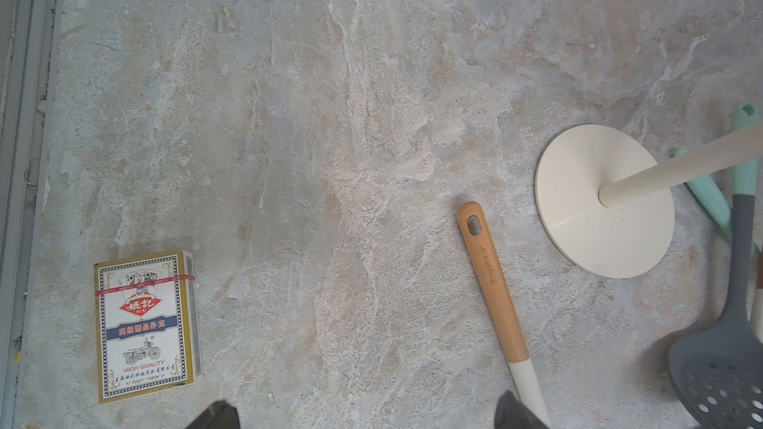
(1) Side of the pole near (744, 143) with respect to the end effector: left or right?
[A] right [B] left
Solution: A
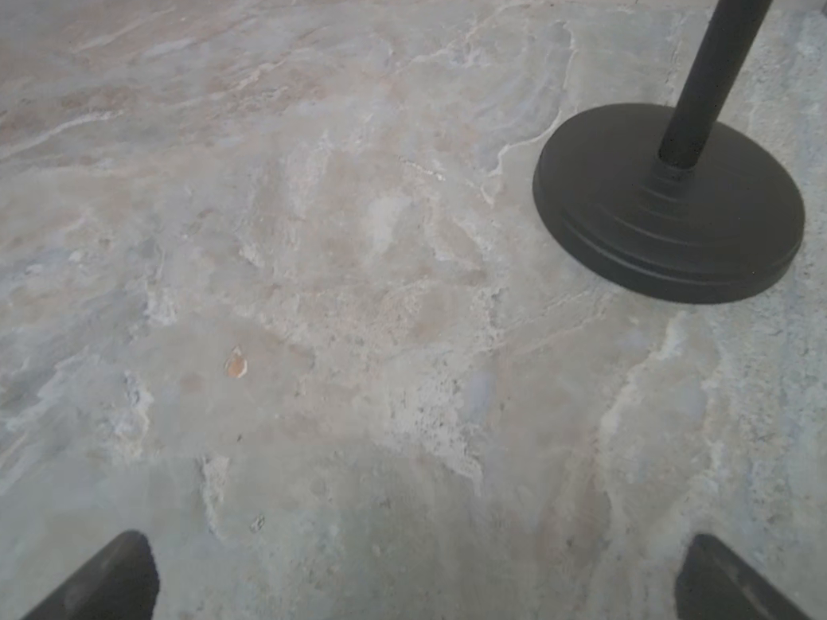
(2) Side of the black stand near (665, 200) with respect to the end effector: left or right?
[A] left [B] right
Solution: B
